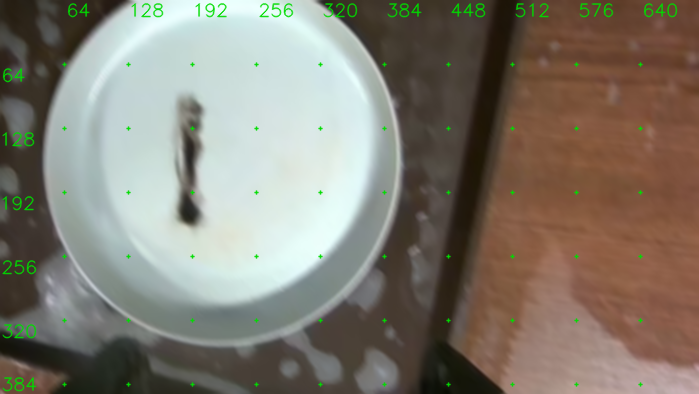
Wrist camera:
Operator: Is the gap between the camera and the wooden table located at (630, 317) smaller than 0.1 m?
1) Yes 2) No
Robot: 2
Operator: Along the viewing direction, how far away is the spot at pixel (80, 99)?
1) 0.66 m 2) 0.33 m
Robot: 2
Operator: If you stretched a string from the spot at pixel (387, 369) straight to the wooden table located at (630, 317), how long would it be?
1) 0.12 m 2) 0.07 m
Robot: 1
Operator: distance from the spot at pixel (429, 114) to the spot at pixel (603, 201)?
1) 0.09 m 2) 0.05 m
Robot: 1
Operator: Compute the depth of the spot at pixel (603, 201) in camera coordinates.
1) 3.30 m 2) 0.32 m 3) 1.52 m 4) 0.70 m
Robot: 2
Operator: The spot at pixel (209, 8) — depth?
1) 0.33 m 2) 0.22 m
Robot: 1
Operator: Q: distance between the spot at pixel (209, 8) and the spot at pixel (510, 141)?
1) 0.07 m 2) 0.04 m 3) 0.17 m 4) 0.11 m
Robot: 3
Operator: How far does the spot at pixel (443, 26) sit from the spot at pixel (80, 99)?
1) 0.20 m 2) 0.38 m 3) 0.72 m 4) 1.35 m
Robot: 1
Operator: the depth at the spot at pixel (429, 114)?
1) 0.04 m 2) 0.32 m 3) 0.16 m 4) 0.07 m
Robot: 2
